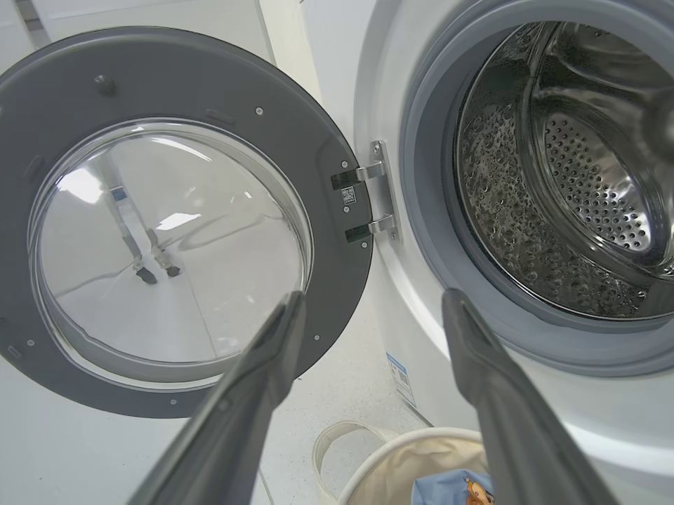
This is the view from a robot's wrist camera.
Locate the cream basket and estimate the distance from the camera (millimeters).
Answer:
x=397, y=455, 428 mm
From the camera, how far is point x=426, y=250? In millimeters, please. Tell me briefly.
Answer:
441 mm.
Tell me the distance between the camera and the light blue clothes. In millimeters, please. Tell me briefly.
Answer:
Somewhere near 337 mm.
